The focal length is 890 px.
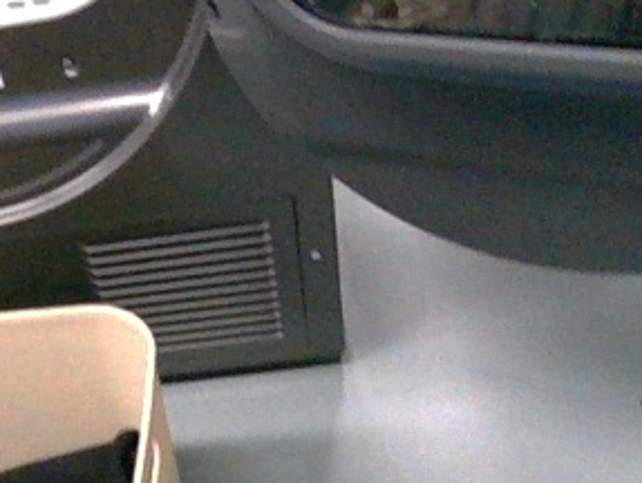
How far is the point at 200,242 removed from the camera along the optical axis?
0.74m

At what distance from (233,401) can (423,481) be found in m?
0.19

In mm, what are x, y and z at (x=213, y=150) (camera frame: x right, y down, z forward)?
(-83, -68, 689)

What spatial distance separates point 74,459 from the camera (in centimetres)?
62.8

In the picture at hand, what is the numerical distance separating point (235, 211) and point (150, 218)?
6.9cm

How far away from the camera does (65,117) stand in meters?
0.67

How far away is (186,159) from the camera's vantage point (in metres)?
0.69

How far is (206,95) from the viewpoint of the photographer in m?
0.66

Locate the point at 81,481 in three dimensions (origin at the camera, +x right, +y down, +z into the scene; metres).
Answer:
(-0.172, 0.173, 0.615)

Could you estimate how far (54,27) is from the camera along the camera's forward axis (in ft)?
2.10

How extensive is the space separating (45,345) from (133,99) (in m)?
0.20

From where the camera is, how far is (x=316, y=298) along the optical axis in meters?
0.79

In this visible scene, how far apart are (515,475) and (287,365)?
0.23 m

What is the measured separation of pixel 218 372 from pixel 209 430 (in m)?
0.07

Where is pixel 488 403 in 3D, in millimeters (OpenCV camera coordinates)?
(147, 145, 797)

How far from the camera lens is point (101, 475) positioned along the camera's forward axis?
57.5 cm

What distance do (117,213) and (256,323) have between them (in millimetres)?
167

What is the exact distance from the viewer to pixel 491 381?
0.82 metres
